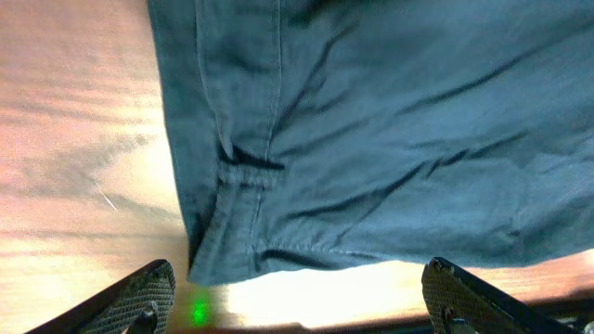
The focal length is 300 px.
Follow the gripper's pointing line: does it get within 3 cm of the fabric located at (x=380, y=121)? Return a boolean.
False
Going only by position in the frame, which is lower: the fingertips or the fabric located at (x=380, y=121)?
The fingertips
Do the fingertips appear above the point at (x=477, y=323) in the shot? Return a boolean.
True
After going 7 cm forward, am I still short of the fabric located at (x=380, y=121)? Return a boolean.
True
